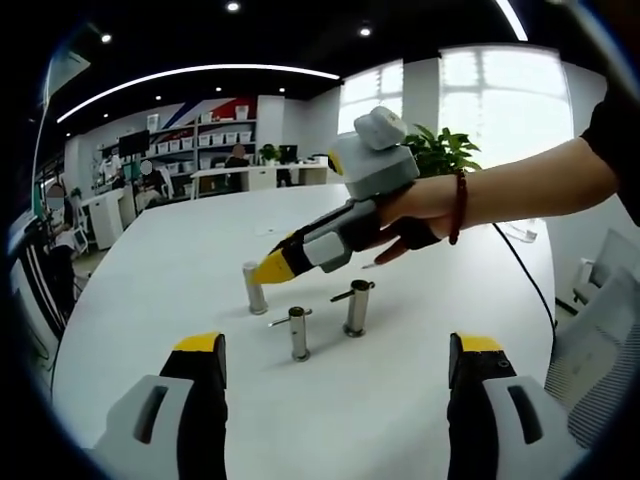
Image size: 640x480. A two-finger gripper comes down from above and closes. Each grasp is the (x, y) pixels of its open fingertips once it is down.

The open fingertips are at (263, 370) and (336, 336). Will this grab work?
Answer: No

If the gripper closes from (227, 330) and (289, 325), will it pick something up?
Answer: No

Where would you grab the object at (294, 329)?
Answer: [[256, 341], [322, 331]]

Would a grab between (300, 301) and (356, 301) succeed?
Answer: No

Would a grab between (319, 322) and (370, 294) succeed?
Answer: Yes

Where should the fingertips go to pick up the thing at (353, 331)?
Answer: [[320, 317], [372, 300]]

